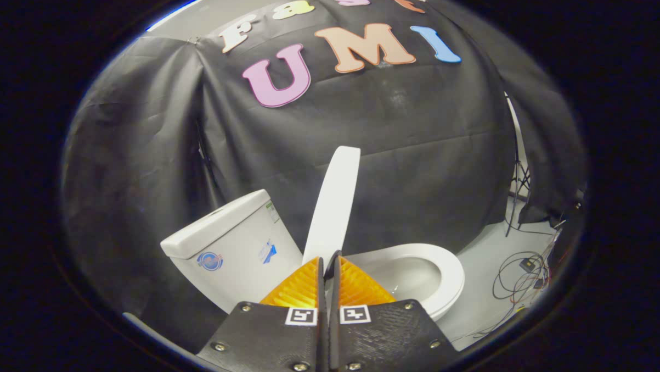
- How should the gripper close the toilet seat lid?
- Push the lid gently forward from behind and ease it down so it doesn't slam.
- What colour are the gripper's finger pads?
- The finger pads are yellow-orange.
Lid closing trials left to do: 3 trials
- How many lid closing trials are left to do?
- 3 trials
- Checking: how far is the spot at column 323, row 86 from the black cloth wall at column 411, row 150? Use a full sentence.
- The Euclidean distance from the spot at column 323, row 86 to the black cloth wall at column 411, row 150 measures 46.1 cm.
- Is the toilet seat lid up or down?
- Up
